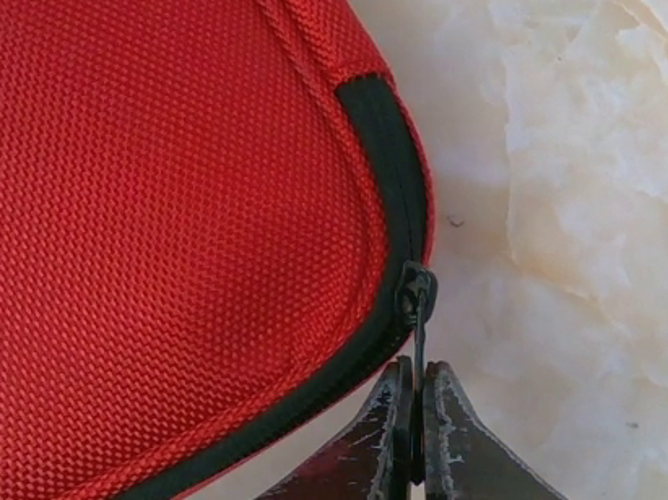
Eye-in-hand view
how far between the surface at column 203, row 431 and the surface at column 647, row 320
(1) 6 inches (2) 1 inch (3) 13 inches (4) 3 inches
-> (1)
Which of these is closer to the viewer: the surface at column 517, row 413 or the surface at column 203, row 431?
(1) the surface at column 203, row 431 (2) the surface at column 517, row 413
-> (1)
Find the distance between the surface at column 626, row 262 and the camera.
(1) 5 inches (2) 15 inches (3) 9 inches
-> (3)
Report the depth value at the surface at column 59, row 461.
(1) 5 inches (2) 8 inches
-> (1)
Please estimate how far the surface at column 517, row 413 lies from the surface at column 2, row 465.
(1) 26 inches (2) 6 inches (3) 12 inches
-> (2)
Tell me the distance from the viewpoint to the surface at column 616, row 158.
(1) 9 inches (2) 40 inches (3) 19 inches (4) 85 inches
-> (1)
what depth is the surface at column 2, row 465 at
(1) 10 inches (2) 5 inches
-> (2)
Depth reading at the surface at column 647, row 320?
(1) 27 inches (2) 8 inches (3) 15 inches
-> (2)
